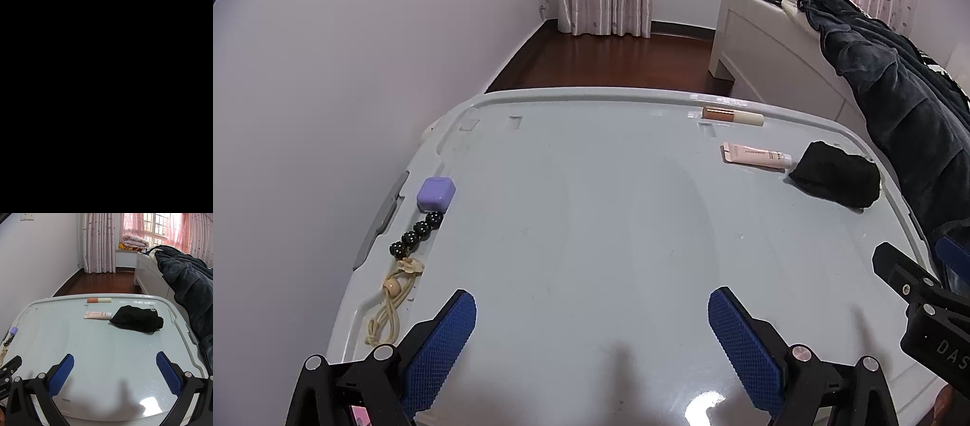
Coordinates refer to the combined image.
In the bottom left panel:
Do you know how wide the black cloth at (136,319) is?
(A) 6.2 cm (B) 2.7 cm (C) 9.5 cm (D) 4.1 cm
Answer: (A)
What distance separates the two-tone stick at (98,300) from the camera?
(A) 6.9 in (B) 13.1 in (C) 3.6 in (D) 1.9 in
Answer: (B)
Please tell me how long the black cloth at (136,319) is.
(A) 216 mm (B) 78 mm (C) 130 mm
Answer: (C)
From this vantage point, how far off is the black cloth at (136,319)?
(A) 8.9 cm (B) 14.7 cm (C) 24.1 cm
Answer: (C)
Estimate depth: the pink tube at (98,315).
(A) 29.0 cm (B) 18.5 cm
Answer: (A)
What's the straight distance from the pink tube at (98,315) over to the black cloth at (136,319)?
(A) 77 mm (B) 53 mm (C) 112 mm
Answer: (C)
